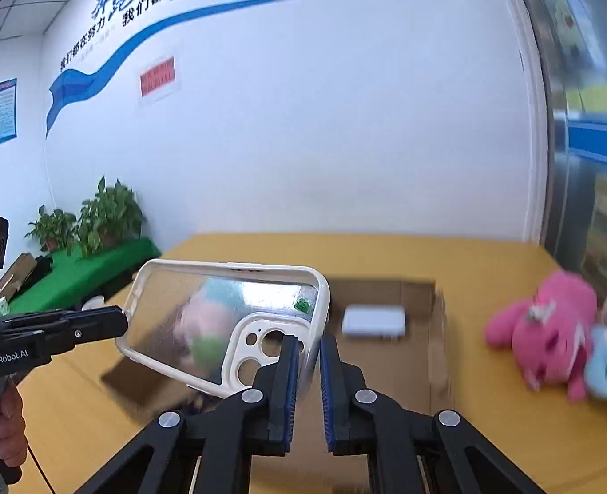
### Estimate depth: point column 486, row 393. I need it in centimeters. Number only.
28.1

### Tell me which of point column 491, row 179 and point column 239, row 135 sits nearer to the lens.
point column 491, row 179

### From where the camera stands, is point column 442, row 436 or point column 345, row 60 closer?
point column 442, row 436

